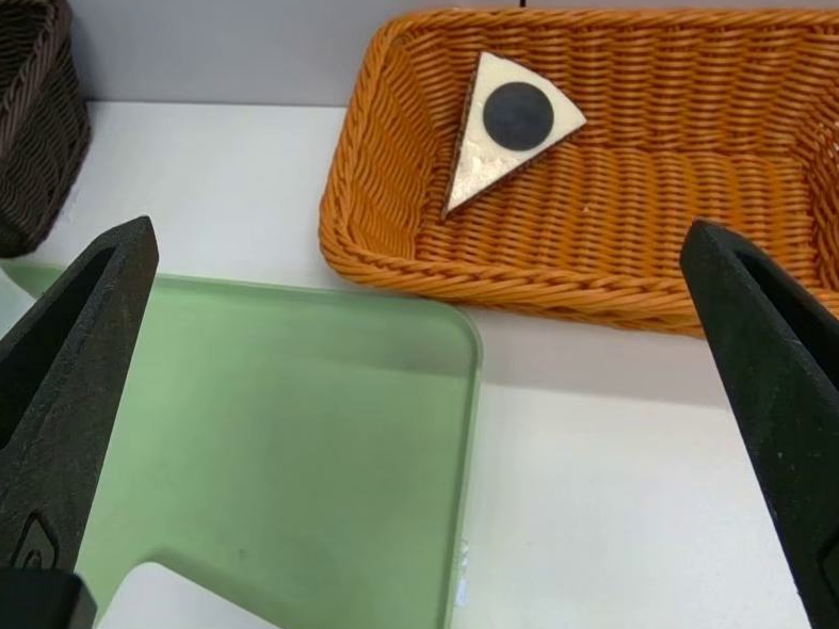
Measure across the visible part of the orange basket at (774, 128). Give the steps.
Actual span ≈ 18.1 cm
Edges: (661, 329), (662, 11)
Span in pixels = sqrt((662 - 661)^2 + (329 - 11)^2) = 318 px
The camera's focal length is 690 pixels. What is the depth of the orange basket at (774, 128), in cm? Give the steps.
Depth = focal length * actual span / span in pixels = 690 * 18.1 / 318 = 39.3 cm
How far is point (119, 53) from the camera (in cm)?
52.0
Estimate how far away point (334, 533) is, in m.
0.352
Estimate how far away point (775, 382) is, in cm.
9.0
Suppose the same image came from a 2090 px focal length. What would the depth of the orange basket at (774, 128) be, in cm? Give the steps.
Depth = focal length * actual span / span in pixels = 2090 * 18.1 / 318 = 119.0 cm
